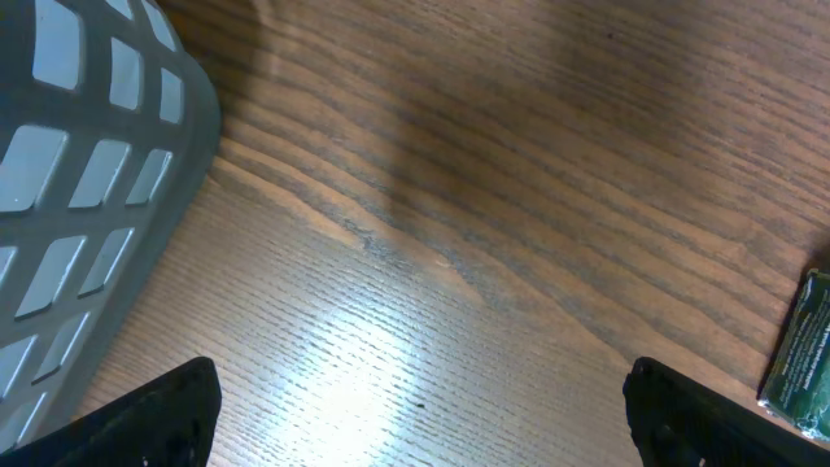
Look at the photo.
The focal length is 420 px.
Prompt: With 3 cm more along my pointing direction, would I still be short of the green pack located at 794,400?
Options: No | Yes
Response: Yes

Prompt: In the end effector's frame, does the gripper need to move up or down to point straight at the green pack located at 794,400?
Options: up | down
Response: down

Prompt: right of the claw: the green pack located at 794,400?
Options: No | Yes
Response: Yes

